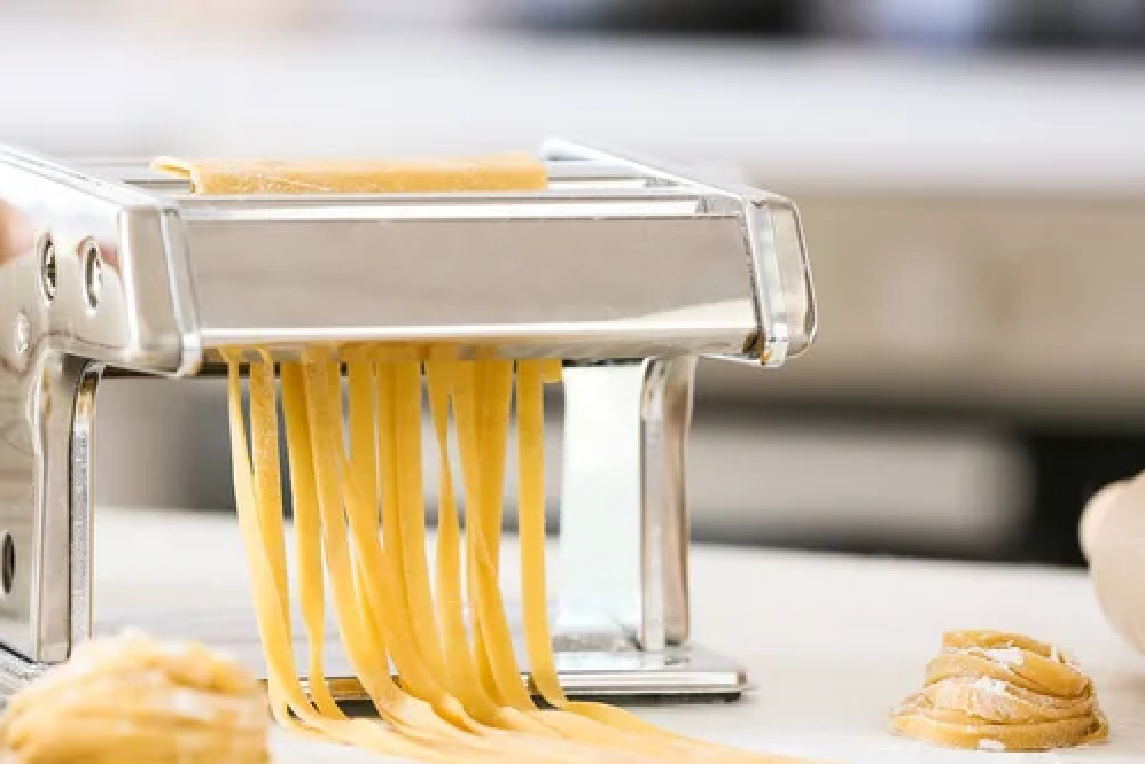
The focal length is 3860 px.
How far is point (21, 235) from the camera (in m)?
1.21
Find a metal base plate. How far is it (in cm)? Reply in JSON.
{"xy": [574, 666], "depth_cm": 122.4}
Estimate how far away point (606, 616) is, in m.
1.30
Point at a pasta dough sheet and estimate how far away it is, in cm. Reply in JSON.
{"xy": [361, 173], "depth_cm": 120.4}
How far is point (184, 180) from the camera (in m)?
1.23
